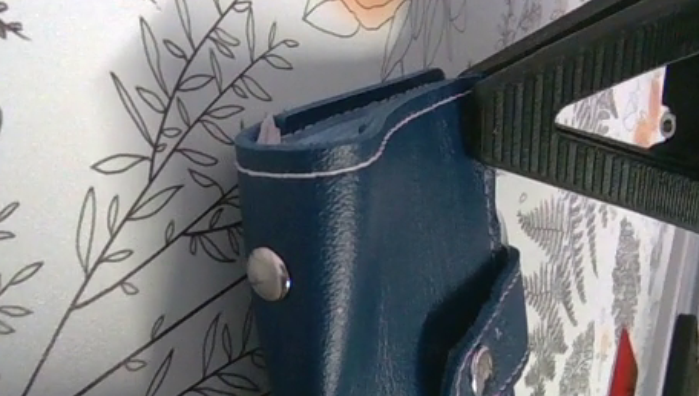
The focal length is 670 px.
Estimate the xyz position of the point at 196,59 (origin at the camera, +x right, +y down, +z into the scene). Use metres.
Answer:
(-0.020, -0.018, 0.085)

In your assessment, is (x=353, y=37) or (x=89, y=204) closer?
(x=89, y=204)

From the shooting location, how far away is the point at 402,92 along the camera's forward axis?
122 millimetres

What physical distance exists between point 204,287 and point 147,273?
1.0 cm

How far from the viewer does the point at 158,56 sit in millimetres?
80

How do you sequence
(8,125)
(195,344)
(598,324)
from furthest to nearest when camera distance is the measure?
(598,324)
(195,344)
(8,125)

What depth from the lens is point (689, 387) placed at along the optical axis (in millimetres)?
415

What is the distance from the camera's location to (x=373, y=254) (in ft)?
0.321

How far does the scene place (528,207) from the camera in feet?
0.638

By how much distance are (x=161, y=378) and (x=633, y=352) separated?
0.305 metres

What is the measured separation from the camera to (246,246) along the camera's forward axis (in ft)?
0.286

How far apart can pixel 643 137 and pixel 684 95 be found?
187mm

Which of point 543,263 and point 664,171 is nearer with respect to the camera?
point 664,171

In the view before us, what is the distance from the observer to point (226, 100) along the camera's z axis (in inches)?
3.55

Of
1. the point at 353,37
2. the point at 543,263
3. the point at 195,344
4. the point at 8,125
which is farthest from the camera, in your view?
the point at 543,263

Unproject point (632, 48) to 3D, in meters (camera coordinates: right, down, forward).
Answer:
(0.050, -0.026, 0.122)

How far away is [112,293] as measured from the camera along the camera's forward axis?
7.5 centimetres

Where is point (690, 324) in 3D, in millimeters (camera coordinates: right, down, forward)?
(210, 78, 424)

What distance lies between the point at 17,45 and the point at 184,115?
0.077ft

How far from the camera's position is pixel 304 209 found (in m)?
0.082

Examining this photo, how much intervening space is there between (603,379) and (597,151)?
0.609 feet

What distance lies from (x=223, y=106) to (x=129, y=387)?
0.038m

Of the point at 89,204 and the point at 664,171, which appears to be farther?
the point at 664,171
